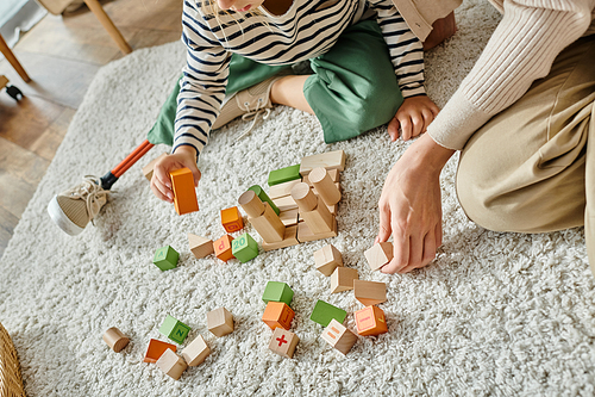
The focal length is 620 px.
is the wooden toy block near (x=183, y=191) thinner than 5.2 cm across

yes

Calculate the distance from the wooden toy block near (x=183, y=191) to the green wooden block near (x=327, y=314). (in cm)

~24.9 cm

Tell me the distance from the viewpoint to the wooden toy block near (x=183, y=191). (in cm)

~81.3 cm

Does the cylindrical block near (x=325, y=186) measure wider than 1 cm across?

yes

